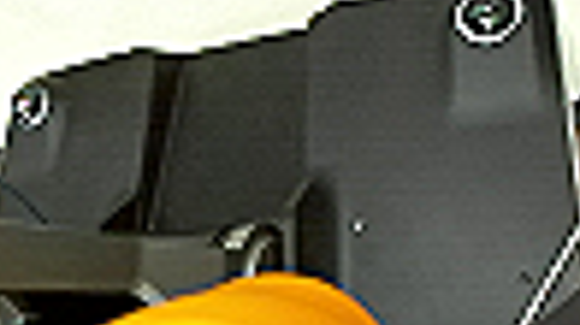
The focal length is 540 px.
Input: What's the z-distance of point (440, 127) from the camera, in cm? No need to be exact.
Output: It's about 45 cm away.
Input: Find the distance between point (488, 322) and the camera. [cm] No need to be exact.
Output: Point (488, 322) sits about 38 cm away.
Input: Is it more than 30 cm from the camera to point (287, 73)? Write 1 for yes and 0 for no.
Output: 1
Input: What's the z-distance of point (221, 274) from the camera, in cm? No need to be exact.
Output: Roughly 38 cm.
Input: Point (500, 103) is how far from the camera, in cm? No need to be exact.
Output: 44 cm or so.
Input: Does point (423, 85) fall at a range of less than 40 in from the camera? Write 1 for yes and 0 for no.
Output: 1
